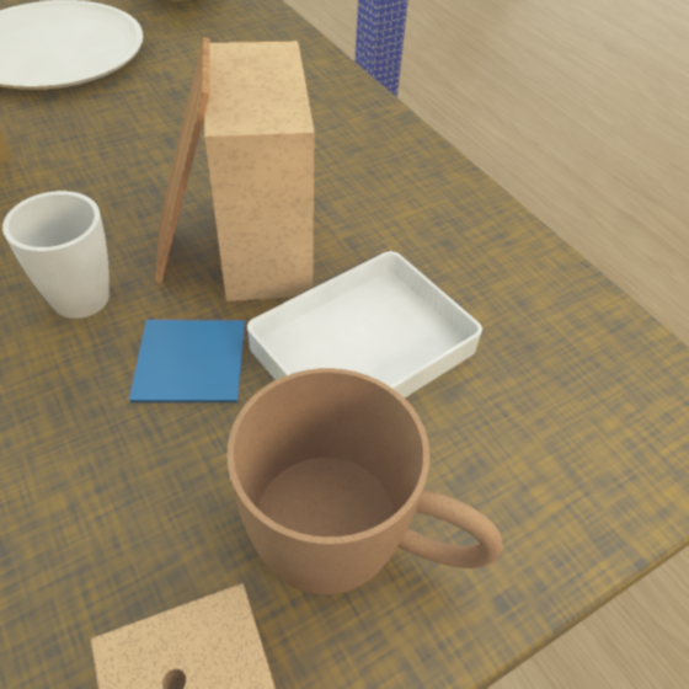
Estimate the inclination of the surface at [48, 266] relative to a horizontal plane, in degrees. ~86°
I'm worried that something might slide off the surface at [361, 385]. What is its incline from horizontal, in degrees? ~89°
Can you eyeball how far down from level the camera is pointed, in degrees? ~50°
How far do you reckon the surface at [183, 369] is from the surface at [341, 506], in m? ~0.128m
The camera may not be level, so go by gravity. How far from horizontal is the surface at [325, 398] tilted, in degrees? ~88°
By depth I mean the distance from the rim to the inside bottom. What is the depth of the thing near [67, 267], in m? ~0.060m
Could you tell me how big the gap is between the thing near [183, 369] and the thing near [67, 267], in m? ~0.032m
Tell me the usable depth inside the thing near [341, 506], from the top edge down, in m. ~0.068m
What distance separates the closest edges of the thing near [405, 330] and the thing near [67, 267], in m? ~0.096m
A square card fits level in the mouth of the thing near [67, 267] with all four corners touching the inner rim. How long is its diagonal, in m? ~0.048m
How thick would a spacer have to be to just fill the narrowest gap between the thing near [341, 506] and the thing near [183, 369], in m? ~0.052m
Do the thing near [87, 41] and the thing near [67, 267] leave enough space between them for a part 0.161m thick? yep
